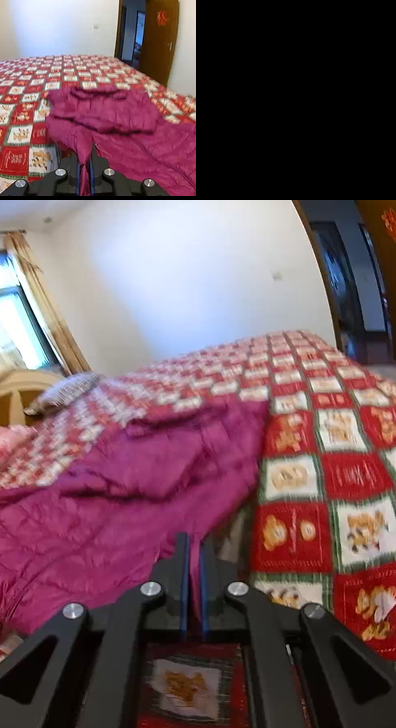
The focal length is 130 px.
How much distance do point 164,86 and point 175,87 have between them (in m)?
0.26

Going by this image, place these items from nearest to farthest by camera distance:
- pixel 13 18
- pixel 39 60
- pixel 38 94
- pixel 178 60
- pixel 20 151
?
pixel 20 151 → pixel 38 94 → pixel 39 60 → pixel 13 18 → pixel 178 60

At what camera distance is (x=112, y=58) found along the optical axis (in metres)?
1.51

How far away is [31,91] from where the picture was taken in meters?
0.59

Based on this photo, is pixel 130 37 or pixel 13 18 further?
pixel 130 37

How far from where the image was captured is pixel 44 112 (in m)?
0.43

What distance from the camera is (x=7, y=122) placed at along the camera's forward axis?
1.163ft

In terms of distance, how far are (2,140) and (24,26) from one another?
7.500 feet

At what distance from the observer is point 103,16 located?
2.18m

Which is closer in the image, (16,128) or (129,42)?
(16,128)

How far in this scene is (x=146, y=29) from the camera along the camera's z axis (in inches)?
104.04

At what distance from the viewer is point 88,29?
2234 mm

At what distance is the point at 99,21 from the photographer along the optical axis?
2.22 m

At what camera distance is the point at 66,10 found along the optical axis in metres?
1.93

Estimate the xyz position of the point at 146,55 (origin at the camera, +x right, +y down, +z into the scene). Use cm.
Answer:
(116.0, -102.2, 283.3)

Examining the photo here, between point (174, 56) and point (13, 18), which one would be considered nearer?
point (13, 18)

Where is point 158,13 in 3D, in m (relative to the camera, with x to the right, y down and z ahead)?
(1.332, -1.829, 2.122)

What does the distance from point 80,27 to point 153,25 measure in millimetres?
1596

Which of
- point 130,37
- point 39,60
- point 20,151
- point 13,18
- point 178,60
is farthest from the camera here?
point 130,37

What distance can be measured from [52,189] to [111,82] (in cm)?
72.8

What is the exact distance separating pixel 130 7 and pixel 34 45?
356.7cm

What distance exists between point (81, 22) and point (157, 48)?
1.61m

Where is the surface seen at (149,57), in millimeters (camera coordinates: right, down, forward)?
(1194, -939, 2758)
